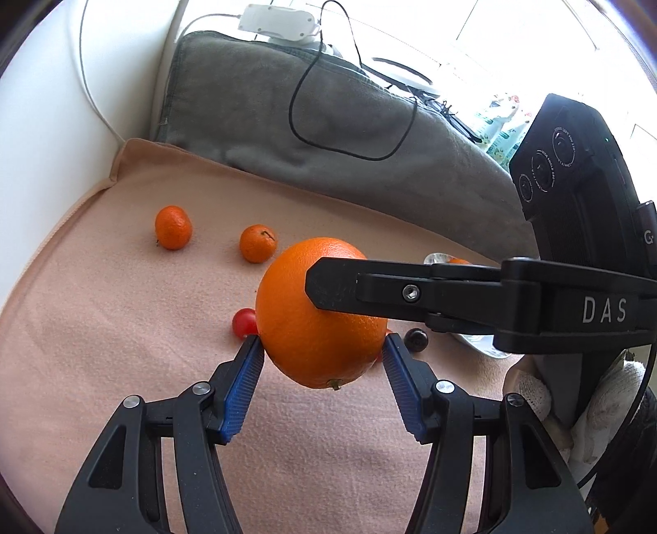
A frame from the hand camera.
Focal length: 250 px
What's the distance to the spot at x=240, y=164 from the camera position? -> About 31.4 cm
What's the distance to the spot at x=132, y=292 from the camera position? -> About 16.0 cm
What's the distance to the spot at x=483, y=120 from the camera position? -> About 43.2 cm
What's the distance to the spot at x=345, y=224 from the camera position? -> About 34.2 cm
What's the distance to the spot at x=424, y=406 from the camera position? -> About 6.9 cm
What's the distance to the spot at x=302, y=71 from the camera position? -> About 23.4 cm
